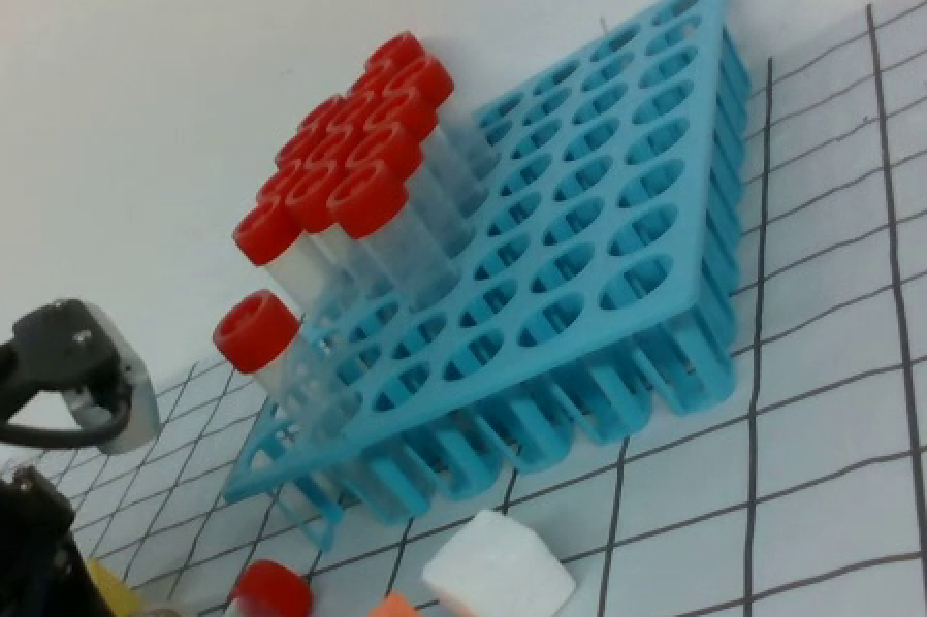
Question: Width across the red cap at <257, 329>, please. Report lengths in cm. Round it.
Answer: 3 cm

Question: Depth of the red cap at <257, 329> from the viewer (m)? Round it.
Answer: 0.45 m

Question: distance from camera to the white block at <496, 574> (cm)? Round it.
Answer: 40 cm

